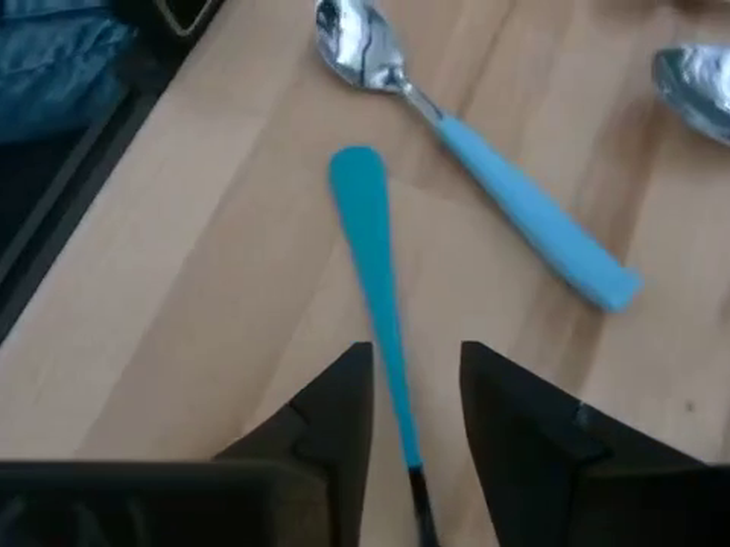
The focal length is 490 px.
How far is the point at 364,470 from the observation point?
8.8 centimetres

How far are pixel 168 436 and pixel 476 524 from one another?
10.0 centimetres

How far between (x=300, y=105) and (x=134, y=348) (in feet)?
0.35

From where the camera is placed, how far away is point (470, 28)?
0.20 meters

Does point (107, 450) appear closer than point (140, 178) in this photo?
Yes

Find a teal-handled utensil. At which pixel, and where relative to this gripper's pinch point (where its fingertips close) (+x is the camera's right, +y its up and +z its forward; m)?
[377,297], offset (-0.007, 0.011, 0.055)

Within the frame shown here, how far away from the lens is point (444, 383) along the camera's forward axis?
0.519ft

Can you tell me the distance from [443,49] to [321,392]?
164 millimetres

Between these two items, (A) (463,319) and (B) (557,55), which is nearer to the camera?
(A) (463,319)

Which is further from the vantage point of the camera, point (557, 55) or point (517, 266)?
point (557, 55)

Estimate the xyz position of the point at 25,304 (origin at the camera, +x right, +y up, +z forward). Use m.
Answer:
(-0.118, -0.011, 0.170)

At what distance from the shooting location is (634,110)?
0.18m

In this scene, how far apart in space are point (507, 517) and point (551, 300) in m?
0.10

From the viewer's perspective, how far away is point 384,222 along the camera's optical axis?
0.567 feet

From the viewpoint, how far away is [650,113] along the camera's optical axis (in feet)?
0.60

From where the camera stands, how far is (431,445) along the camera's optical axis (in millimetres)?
153

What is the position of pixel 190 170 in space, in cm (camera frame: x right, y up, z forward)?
(-6.5, 3.8, 18.4)

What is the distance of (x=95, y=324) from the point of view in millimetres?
169
